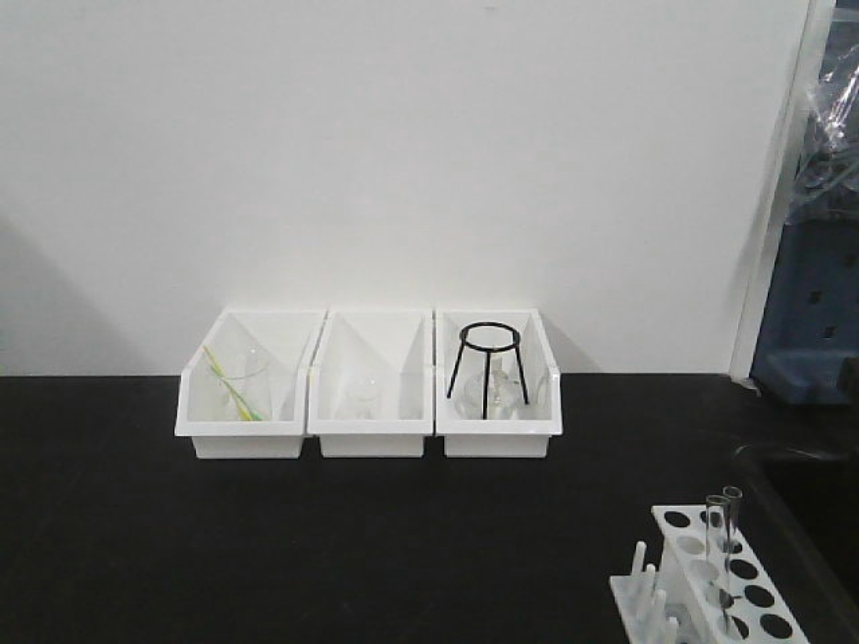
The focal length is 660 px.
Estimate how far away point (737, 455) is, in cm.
85.7
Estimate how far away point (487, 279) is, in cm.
97.3
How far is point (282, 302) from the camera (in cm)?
98.1
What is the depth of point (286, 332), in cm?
98.5
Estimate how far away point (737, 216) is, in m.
0.939
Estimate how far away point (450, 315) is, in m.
0.985
